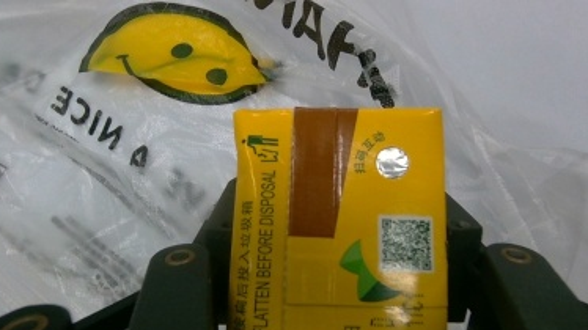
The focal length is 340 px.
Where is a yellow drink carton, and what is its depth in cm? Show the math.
Position in the image: (338, 242)
Edges: (231, 242), (447, 242)
Apparent span = 447 - 231 = 216 px
Actual span ≈ 4.4 cm
Depth = focal length * actual span / apparent span = 340 * 4.4 / 216 = 6.9 cm
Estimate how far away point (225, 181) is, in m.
0.178
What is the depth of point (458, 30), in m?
0.179
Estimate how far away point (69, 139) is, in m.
0.189
